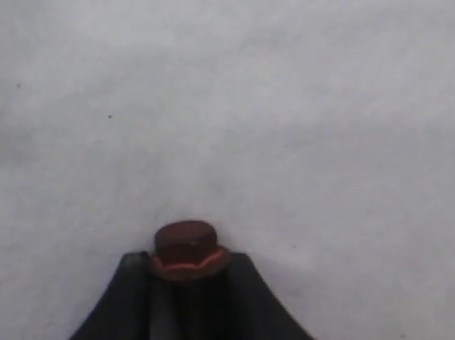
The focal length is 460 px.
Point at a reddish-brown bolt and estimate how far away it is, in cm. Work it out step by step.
Position in the image: (185, 244)
Edge pixels: (150, 259), (219, 242)
Size in the image = √((219 - 150)² + (259 - 242)²) = 71 px
Physical size ≈ 1.6 cm
Distance from the camera = focal length × physical size / size in the image = 460 × 1.6 / 71 = 10.4 cm
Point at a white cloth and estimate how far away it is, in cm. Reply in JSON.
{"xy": [159, 79], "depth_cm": 10.8}
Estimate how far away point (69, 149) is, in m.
0.111
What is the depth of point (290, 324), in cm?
7.9
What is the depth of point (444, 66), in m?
0.107
